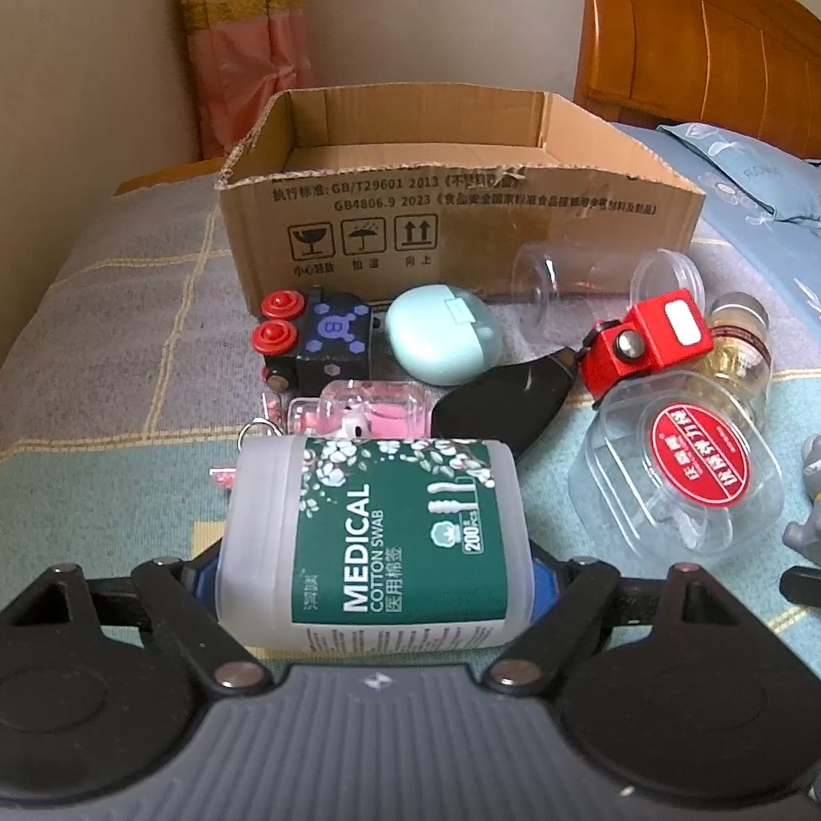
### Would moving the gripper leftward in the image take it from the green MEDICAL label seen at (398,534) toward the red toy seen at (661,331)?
no

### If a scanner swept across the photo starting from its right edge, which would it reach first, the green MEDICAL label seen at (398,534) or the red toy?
the red toy

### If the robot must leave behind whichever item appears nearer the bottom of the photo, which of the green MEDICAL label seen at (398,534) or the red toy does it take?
the red toy

